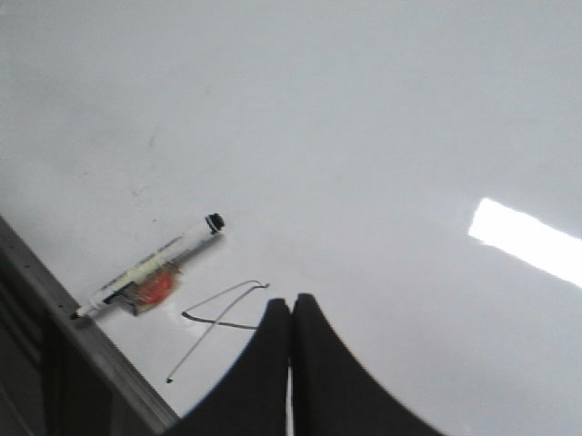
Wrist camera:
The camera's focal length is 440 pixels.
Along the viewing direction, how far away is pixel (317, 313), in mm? 102
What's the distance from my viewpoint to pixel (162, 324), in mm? 345
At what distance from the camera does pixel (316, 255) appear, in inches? 13.0
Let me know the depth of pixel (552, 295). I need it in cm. 27.4
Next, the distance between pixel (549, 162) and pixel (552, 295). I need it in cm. 9.2
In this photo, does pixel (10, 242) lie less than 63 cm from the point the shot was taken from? Yep
